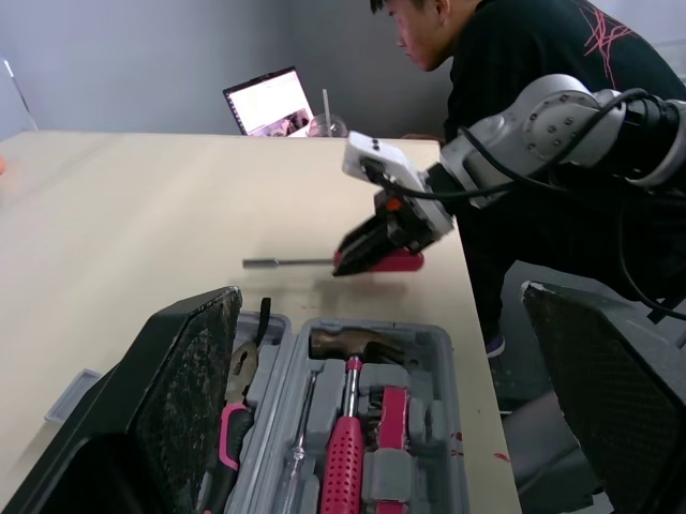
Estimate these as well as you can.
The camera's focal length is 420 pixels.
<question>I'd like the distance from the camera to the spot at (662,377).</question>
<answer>The camera is separated from the spot at (662,377) by 0.060 meters.</answer>
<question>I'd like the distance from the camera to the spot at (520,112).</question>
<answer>The camera is separated from the spot at (520,112) by 0.303 meters.</answer>
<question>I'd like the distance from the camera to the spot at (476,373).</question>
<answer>The camera is separated from the spot at (476,373) by 0.317 meters.</answer>
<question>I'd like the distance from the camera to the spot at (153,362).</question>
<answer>The camera is separated from the spot at (153,362) by 0.064 meters.</answer>
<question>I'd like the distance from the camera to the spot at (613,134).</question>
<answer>The camera is separated from the spot at (613,134) by 0.287 meters.</answer>
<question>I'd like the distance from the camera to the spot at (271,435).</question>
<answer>The camera is separated from the spot at (271,435) by 0.258 meters.</answer>
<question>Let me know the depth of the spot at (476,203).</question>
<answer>Seen from the camera, the spot at (476,203) lies at a depth of 0.330 meters.</answer>
